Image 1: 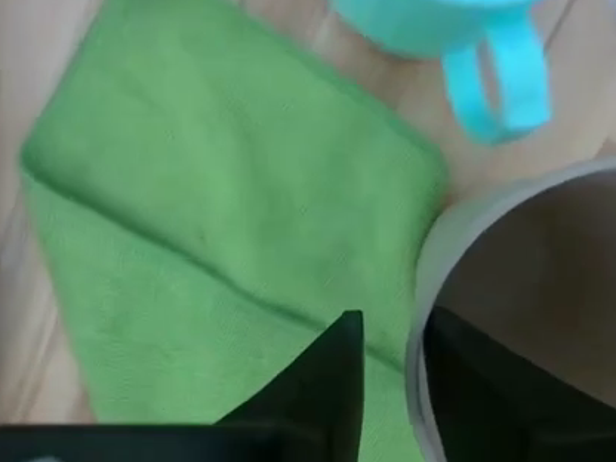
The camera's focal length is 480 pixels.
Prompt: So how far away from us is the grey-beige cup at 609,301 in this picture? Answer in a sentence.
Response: I'd estimate 6.3 inches.

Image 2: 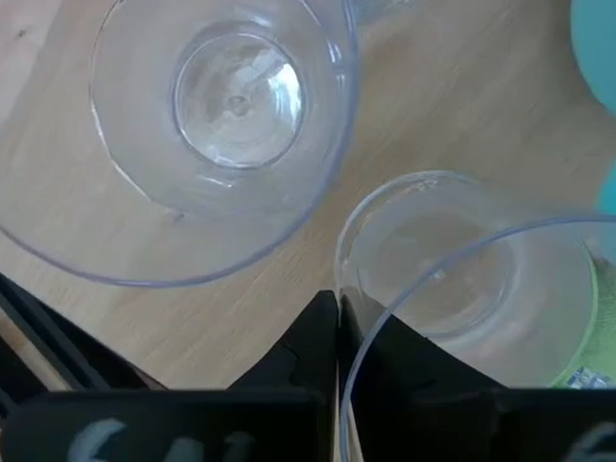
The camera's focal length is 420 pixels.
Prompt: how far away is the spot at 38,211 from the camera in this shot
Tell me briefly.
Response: 6.5 inches, roughly.

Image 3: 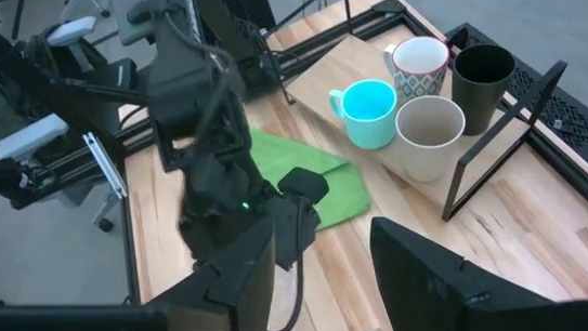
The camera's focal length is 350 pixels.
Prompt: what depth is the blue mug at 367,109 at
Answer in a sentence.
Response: The depth is 23.3 inches.

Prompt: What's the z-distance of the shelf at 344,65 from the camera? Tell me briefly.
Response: 29.0 inches or so.

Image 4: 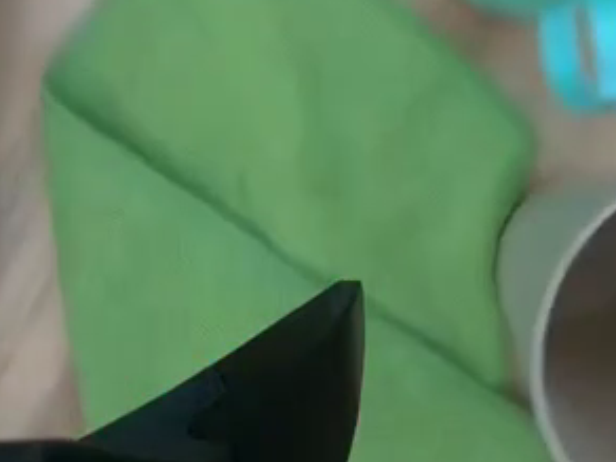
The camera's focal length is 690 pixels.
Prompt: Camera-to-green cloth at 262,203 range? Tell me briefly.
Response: Roughly 10.0 inches.

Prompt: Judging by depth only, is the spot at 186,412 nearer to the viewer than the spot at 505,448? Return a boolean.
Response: true

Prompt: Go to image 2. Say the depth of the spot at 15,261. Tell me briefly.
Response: Somewhere near 6.7 inches.

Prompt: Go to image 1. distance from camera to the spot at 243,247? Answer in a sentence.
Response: The spot at 243,247 sits about 8.1 inches away.

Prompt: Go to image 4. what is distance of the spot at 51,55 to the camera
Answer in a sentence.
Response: It's roughly 10.2 inches from the lens.

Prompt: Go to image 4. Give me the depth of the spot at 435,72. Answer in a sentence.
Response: That's 9.5 inches.

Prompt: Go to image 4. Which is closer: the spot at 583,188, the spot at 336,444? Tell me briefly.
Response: Closer: the spot at 336,444

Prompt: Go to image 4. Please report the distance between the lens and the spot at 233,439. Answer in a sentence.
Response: That's 2.4 inches.

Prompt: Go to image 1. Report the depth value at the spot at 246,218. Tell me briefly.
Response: Close to 8.1 inches.

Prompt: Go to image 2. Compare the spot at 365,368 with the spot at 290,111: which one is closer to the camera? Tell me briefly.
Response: The spot at 365,368.

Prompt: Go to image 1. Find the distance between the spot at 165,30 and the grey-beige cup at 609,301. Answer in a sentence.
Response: My estimate is 7.7 inches.

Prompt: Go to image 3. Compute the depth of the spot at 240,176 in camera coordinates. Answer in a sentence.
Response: The depth is 12.5 inches.

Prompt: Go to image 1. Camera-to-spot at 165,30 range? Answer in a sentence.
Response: It's about 7.7 inches away.

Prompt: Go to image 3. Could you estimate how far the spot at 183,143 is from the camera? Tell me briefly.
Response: About 12.7 inches.

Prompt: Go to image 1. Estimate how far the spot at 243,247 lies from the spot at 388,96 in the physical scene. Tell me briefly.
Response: Around 3.5 inches.

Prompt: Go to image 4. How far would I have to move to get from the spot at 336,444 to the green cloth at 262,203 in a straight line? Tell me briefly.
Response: Roughly 6.6 inches.

